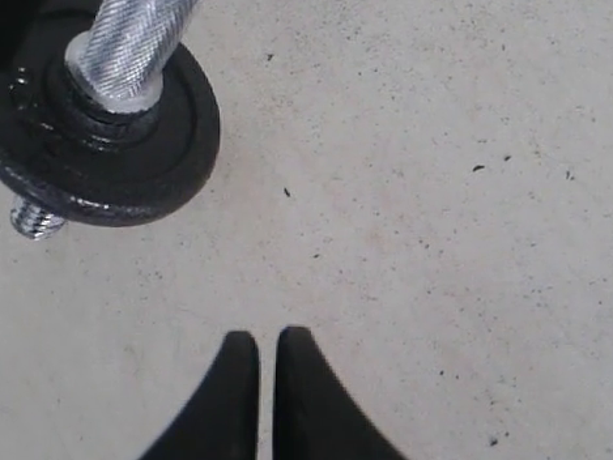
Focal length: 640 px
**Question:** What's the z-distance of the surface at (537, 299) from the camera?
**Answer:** 23.3 cm

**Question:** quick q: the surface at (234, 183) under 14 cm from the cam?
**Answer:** no

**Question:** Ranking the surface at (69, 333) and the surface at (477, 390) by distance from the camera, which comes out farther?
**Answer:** the surface at (69, 333)

